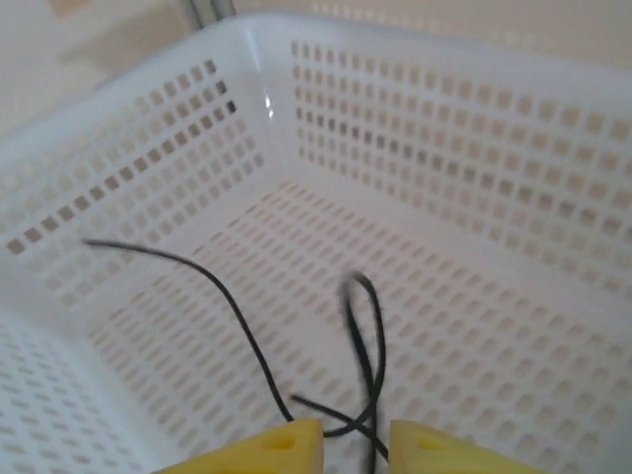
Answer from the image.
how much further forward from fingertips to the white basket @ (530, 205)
0.156 meters forward.
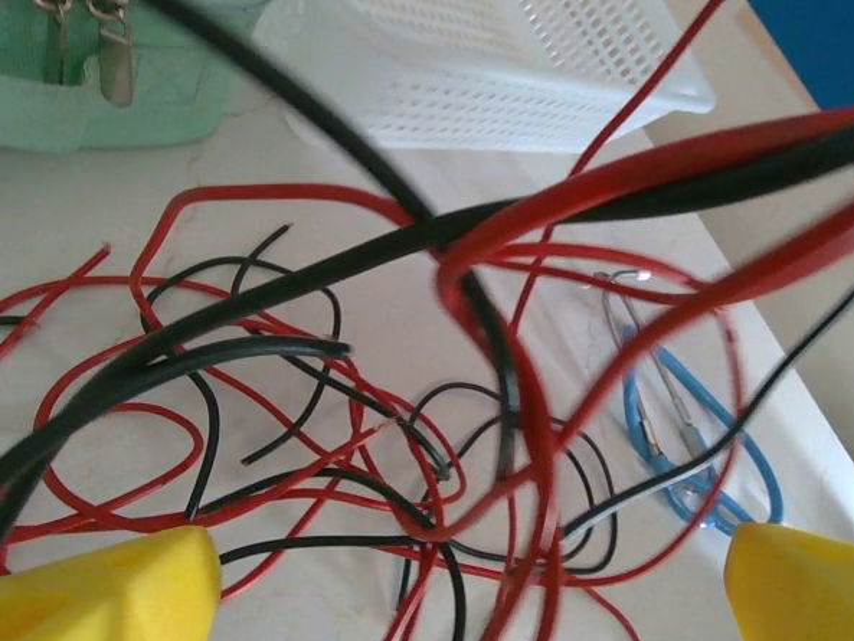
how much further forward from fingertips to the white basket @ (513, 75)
0.224 meters forward.
